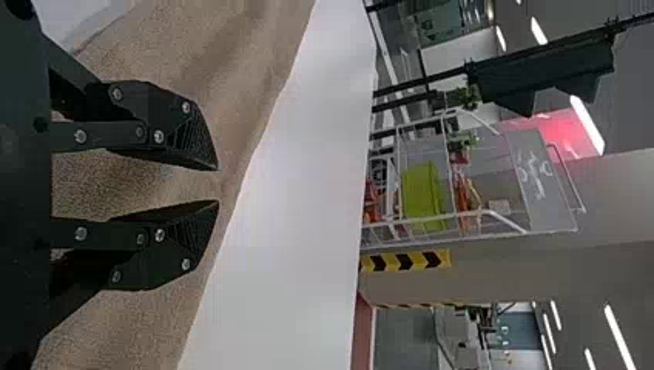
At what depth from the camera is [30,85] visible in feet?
0.324

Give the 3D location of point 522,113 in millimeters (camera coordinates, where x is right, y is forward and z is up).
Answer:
(1276, 2233, 472)

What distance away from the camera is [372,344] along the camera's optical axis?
3026 mm

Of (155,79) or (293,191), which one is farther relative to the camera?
(293,191)

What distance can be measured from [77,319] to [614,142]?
5.357 m

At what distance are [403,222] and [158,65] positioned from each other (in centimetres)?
153.5

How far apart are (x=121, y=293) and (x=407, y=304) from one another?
296.1cm

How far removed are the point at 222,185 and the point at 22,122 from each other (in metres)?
0.191

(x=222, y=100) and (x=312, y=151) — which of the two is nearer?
(x=222, y=100)

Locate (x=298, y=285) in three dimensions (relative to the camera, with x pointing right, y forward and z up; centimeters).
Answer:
(-4.0, 39.4, -12.1)

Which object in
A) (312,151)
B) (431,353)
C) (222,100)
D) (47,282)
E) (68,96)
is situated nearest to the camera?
(47,282)

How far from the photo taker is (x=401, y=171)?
2.020m

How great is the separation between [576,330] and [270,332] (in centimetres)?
916.5

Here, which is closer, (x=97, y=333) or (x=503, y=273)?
(x=97, y=333)

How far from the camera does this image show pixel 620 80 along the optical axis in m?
3.750

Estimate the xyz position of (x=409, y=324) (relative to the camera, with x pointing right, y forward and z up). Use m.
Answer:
(1.042, 4.490, -1.899)

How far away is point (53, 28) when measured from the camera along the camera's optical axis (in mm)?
192

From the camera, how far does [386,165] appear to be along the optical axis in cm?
256.2

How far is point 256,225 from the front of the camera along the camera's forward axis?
0.340 metres

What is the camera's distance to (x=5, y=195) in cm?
9.5

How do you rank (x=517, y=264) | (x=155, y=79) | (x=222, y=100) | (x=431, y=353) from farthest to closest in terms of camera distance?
(x=431, y=353)
(x=517, y=264)
(x=222, y=100)
(x=155, y=79)

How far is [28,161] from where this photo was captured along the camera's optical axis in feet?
0.318

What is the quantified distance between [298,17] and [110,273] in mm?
459
